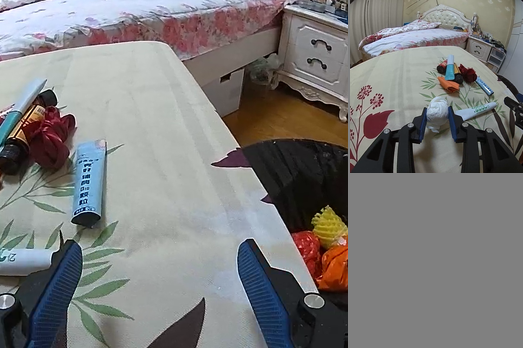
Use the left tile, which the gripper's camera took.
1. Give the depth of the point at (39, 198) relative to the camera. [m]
That's 0.178 m.
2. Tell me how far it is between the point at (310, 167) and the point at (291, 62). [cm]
Around 139.3 cm.
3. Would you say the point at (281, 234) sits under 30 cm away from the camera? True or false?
true
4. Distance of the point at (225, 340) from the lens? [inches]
It's 4.6 in away.
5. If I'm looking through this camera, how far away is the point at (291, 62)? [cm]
I'd say 148.0 cm.
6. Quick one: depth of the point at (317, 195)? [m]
Around 0.352 m.
